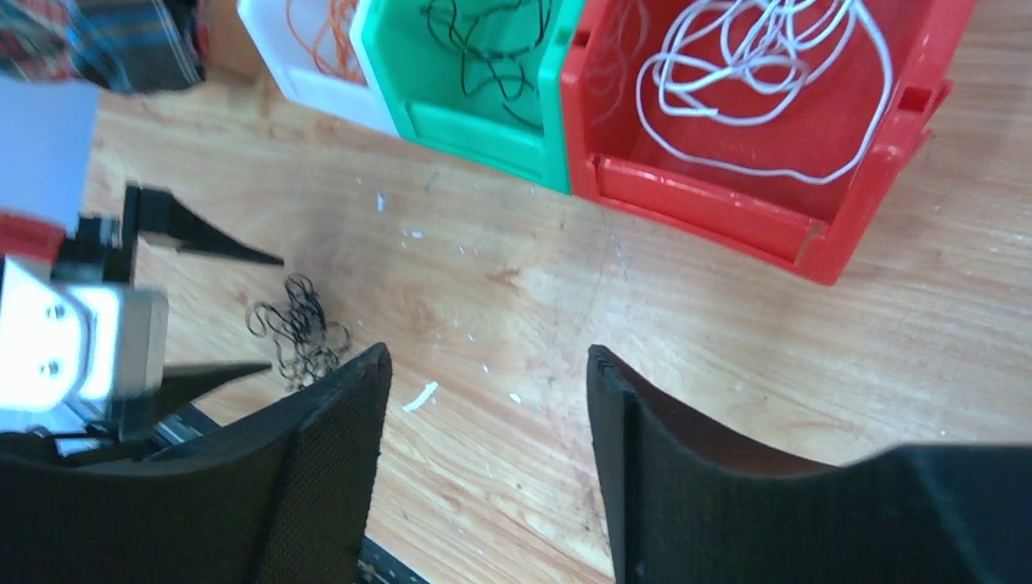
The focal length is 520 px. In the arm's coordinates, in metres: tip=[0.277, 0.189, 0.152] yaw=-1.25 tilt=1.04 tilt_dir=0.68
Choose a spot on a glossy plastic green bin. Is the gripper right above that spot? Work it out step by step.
Glossy plastic green bin: pixel (467, 55)
Spot straight below the gripper: (638, 345)
Gap right in the image: about -0.089 m
Gap up in the image: about 0.166 m
Image right, in the arm's axes = (cos(yaw), sin(yaw)) = (cos(-1.25), sin(-1.25)) = (0.315, -0.949)
Image up, in the arm's axes = (-sin(yaw), cos(yaw)) = (0.949, 0.315)
Move = gap right * image right + gap up * image up = -0.089 * (0.315, -0.949) + 0.166 * (0.949, 0.315) = (0.129, 0.137) m
Goal = tip + move = (0.277, 0.189) + (0.129, 0.137) = (0.406, 0.326) m
Length of the move = sqrt(0.129^2 + 0.137^2) = 0.188 m
Lined up (within 0.02 m)? 0.188 >= 0.02, so no
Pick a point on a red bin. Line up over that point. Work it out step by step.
Red bin: pixel (794, 222)
Spot straight below the gripper: (638, 345)
Gap right in the image: about 0.074 m
Gap up in the image: about 0.048 m
Image right, in the arm's axes = (cos(yaw), sin(yaw)) = (cos(-1.25), sin(-1.25)) = (0.315, -0.949)
Image up, in the arm's axes = (-sin(yaw), cos(yaw)) = (0.949, 0.315)
Move = gap right * image right + gap up * image up = 0.074 * (0.315, -0.949) + 0.048 * (0.949, 0.315) = (0.069, -0.055) m
Goal = tip + move = (0.277, 0.189) + (0.069, -0.055) = (0.346, 0.134) m
Length of the move = sqrt(0.069^2 + (-0.055)^2) = 0.088 m
Lined up before moving (within 0.02 m)? 0.088 >= 0.02, so no
